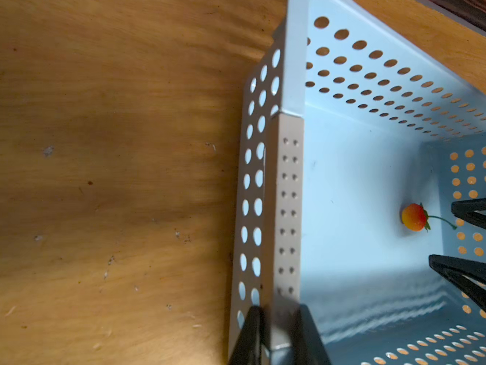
delta to the basket at [373, 134] (gripper frame):
0.11 m right; 0.01 m up; 0.18 m forward
